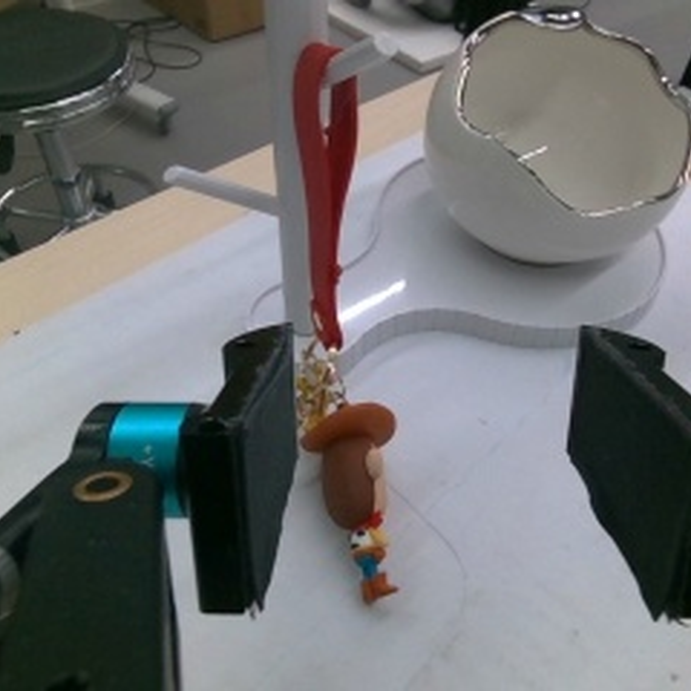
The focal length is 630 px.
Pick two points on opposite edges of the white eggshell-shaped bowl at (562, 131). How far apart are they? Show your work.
Actual size ≈ 12.3 cm
Edges: (442, 78), (671, 205)
Apparent size = sqrt((671 - 442)^2 + (205 - 78)^2) = 262 px
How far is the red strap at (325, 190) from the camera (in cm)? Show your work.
Actual size ≈ 10.3 cm
Edges: (325, 44), (325, 344)
Apparent size = 344 - 44 = 300 px
Depth = focal length * actual size / apparent size = 630 * 10.3 / 300 = 21.6 cm
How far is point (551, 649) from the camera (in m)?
0.221
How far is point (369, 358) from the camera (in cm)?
30.6
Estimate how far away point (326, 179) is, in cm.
21.1
